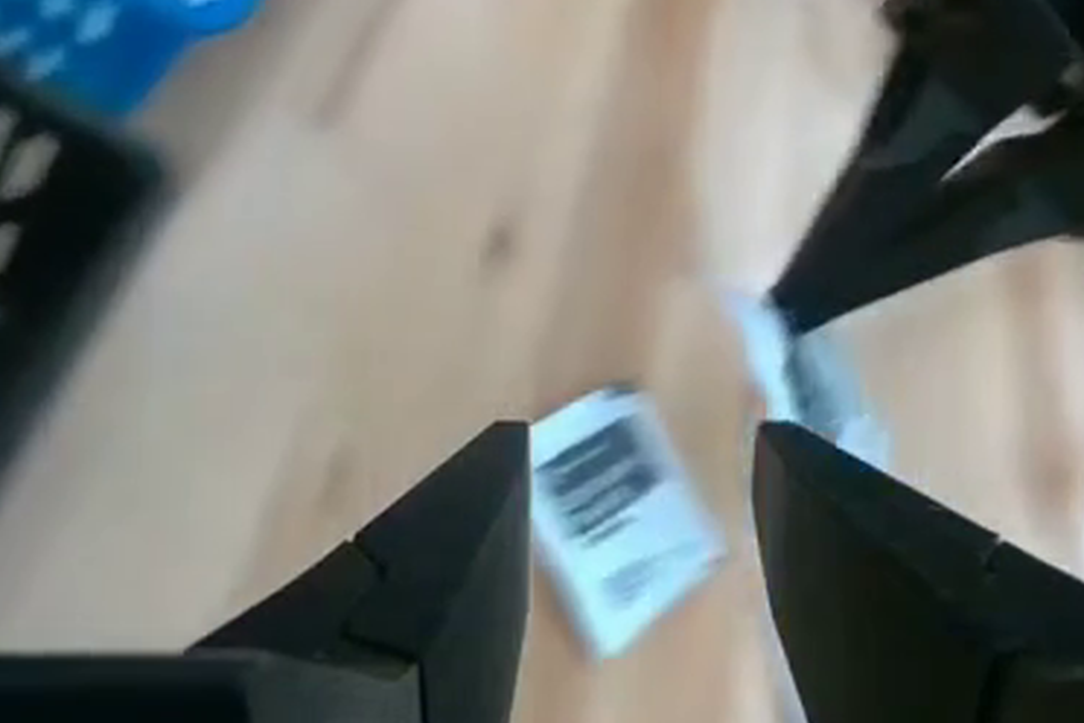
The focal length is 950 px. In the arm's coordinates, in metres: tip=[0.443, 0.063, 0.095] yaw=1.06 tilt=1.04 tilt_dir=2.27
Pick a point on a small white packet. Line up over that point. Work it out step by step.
Small white packet: pixel (625, 529)
Going straight down, the gripper lands at: (337, 662)
Gap right in the picture ≈ 0.071 m
Gap up in the picture ≈ 0.041 m
Picture right, in the arm's axes = (cos(yaw), sin(yaw)) = (cos(1.06), sin(1.06)) = (0.489, 0.872)
Picture up, in the arm's axes = (-sin(yaw), cos(yaw)) = (-0.872, 0.489)
Move = gap right * picture right + gap up * picture up = 0.071 * (0.489, 0.872) + 0.041 * (-0.872, 0.489) = (-0.001, 0.082) m
Target = tip + move = (0.443, 0.063) + (-0.001, 0.082) = (0.442, 0.145) m
Distance to move = sqrt((-0.001)^2 + 0.082^2) = 0.082 m
Lined up to begin with (within 0.02 m)? 0.082 >= 0.02, so no
